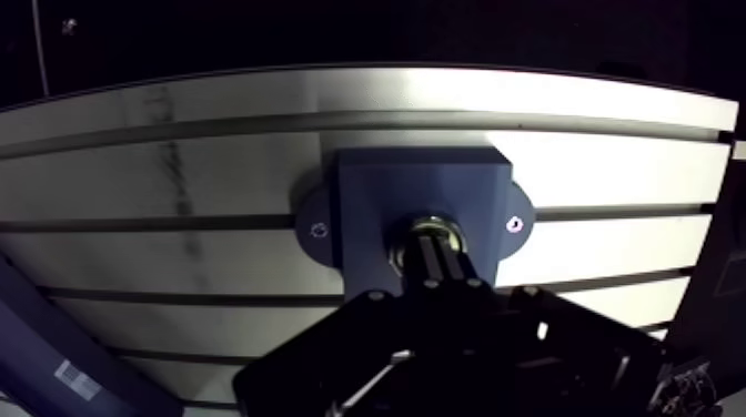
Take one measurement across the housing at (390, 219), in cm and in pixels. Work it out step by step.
Physical span ~ 11.7 cm
Endpoints: (294, 229), (532, 205)
Span in pixels = sqrt((532 - 294)**2 + (229 - 205)**2) = 239 px
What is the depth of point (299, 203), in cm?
20.4
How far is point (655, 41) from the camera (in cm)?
17.2
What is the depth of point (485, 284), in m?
0.135
